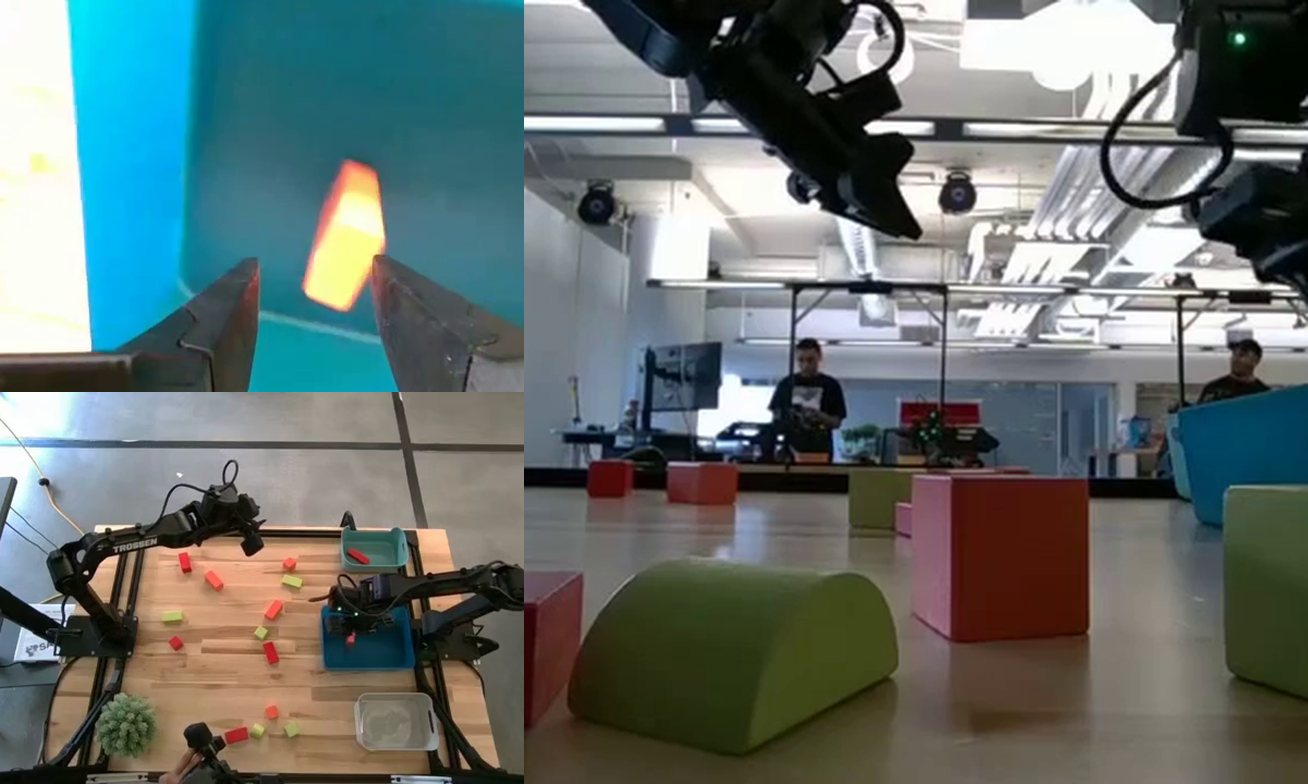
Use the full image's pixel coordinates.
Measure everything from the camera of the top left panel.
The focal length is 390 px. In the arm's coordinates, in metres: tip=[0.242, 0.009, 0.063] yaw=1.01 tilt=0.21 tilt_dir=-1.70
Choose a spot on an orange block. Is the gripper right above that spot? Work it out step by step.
Orange block: at (345, 234)
Spot straight below the gripper: (325, 253)
Gap right in the image: about 0.005 m
Gap up in the image: about 0.007 m
Image right, in the arm's axes = (cos(yaw), sin(yaw)) = (cos(1.01), sin(1.01)) = (0.532, 0.847)
Image up, in the arm's axes = (-sin(yaw), cos(yaw)) = (-0.847, 0.532)
Move = gap right * image right + gap up * image up = 0.005 * (0.532, 0.847) + 0.007 * (-0.847, 0.532) = (-0.003, 0.008) m
Goal = tip + move = (0.242, 0.009) + (-0.003, 0.008) = (0.239, 0.017) m
Length of the move = sqrt((-0.003)^2 + 0.008^2) = 0.009 m
Lined up (within 0.02 m)? 0.009 < 0.02, so yes
